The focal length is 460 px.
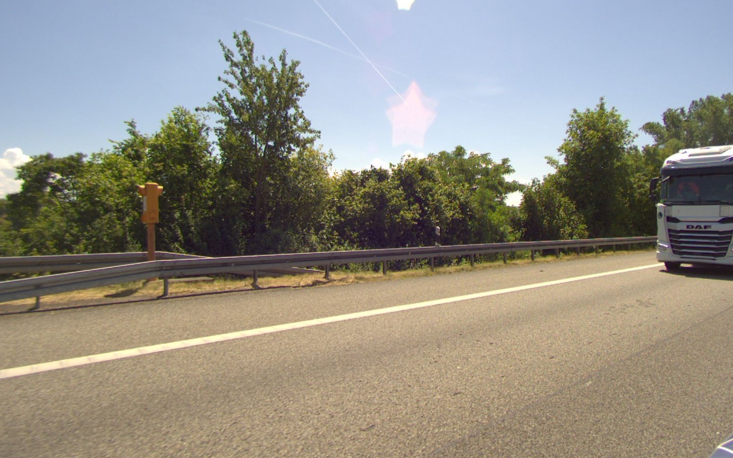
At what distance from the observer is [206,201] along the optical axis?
13.7m

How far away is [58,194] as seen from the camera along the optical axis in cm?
1466

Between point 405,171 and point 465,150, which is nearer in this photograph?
point 405,171

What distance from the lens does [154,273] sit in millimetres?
8546

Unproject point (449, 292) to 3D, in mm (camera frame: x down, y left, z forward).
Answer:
(1247, -1699, 9384)

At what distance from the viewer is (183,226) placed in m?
13.2

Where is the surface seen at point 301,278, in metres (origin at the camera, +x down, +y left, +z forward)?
(1.11, 1.52, 10.65)

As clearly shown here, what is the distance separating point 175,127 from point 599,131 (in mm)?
25044

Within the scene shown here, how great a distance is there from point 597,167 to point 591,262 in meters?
15.1

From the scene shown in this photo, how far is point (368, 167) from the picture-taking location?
64.6 feet

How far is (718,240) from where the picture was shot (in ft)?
43.9

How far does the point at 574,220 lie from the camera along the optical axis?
26836 millimetres

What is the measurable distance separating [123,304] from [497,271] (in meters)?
9.81

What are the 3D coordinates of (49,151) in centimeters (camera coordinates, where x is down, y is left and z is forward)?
(-203, 864, 1241)

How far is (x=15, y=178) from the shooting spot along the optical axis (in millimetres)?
12561

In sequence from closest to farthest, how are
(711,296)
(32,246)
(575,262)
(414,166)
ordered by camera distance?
(711,296) < (32,246) < (575,262) < (414,166)

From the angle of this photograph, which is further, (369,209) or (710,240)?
(369,209)

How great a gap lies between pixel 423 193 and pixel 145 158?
419 inches

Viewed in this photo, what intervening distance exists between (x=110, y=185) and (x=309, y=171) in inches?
235

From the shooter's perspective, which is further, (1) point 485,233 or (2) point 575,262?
(1) point 485,233

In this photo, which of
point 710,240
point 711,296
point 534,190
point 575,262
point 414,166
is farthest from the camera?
point 534,190

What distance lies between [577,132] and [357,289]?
88.8ft

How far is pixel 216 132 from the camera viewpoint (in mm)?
14412
